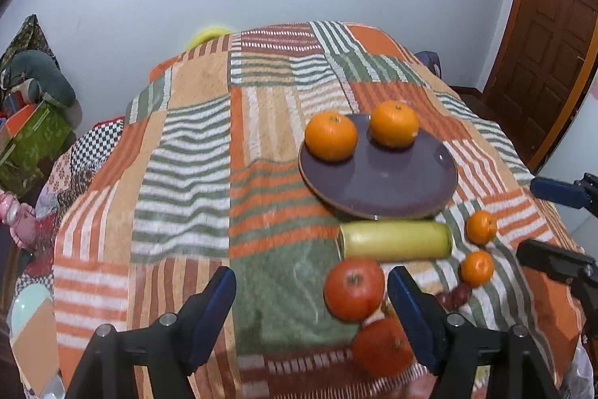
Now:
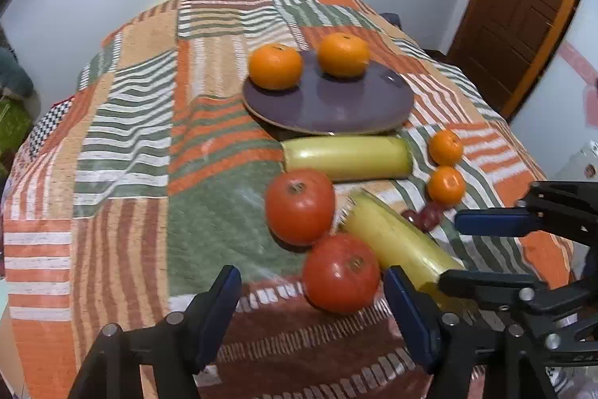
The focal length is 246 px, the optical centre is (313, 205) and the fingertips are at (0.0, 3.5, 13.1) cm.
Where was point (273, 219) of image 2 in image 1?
[331, 300]
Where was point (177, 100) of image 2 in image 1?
[233, 158]
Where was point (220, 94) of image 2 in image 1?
[277, 158]
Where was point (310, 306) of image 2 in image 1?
[355, 369]
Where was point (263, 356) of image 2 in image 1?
out of view
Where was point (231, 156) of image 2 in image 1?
[291, 231]
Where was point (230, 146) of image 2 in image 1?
[290, 220]
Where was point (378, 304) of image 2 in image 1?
[409, 370]
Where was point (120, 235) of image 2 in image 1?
[185, 295]
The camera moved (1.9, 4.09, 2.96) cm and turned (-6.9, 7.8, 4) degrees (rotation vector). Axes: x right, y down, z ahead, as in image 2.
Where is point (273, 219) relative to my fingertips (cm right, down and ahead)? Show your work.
Match in image 1: (331, 300)
Lens distortion: too large to triangulate
Estimated depth ≈ 15.2 cm
Right of the camera = (x - centre x) · depth / focal length = (273 - 313) · 15.2 / 246 = -2.5 cm
Down from the camera = (y - centre y) · depth / focal length = (219 - 205) · 15.2 / 246 = 0.9 cm
Offset = (right, down, depth) - fingertips = (-2.5, 0.9, 15.2) - (0.0, 3.5, 13.1) = (-2.5, -2.6, 2.1) cm
Between the fingers? no
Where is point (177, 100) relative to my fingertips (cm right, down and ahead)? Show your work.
Match in image 1: (233, 158)
Lens distortion: too large to triangulate
Estimated depth ≈ 25.0 cm
Right of the camera ≈ -16.8 cm
Down from the camera ≈ -12.9 cm
Offset = (right, down, depth) - fingertips = (-16.8, -12.9, 25.0) - (0.0, 3.5, 13.1) = (-16.8, -16.4, 11.9) cm
Between the fingers? no
